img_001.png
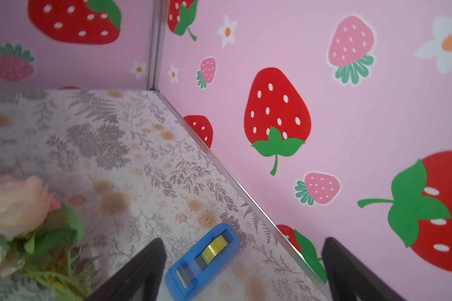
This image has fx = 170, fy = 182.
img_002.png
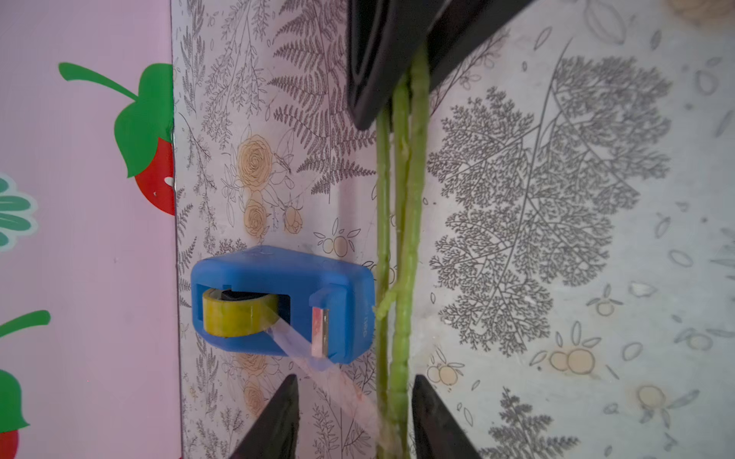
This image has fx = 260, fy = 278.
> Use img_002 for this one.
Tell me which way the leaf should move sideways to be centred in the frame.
left
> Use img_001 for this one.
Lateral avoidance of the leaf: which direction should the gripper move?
left
